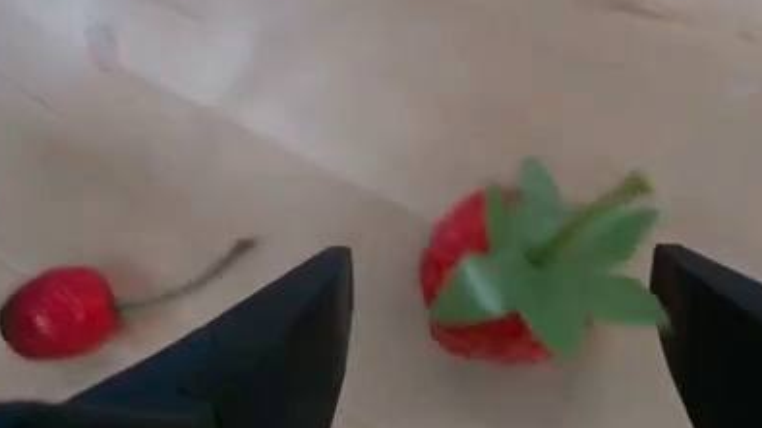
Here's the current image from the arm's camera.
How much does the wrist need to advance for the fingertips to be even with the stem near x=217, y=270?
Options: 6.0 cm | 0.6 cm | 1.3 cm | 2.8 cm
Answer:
2.8 cm
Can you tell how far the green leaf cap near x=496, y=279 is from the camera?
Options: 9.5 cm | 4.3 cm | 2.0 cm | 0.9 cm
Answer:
9.5 cm
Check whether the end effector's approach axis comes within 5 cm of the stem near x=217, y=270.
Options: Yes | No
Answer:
No
